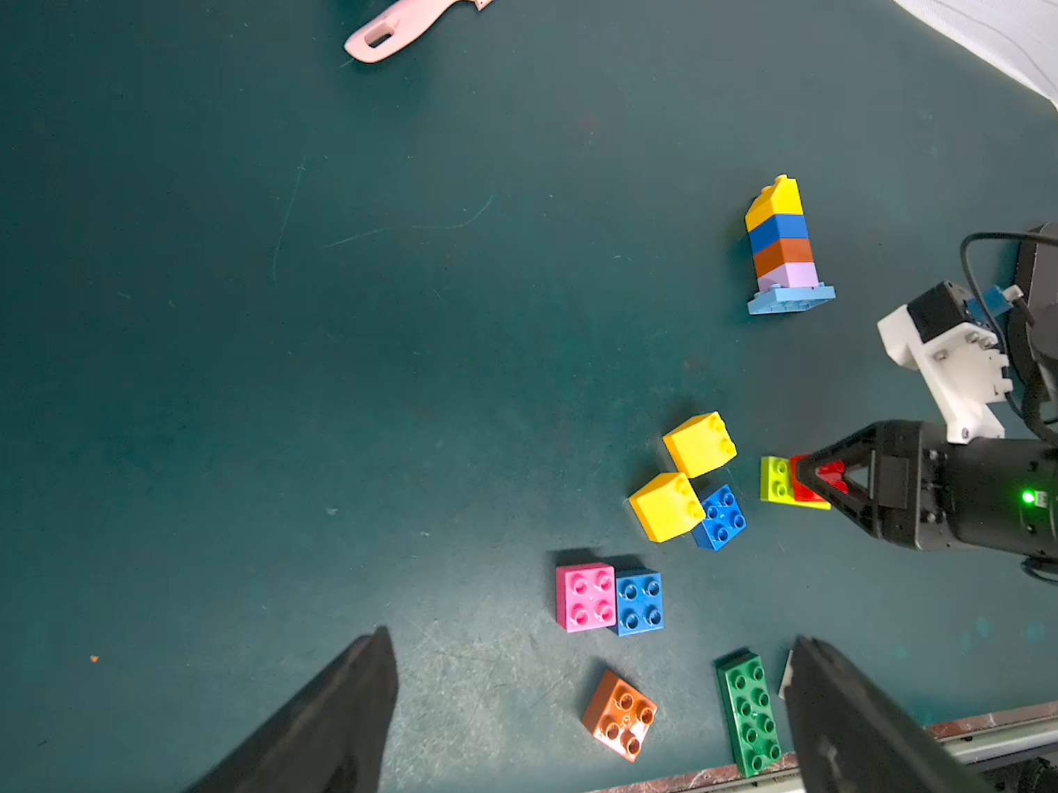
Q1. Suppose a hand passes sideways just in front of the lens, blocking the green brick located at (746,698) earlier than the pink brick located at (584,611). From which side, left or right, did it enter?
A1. right

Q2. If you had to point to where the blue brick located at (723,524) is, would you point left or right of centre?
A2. right

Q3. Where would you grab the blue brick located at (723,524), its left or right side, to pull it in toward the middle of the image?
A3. left

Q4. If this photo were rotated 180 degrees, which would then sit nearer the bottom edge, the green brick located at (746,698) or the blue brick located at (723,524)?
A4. the blue brick

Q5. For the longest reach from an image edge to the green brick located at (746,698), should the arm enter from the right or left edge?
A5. left

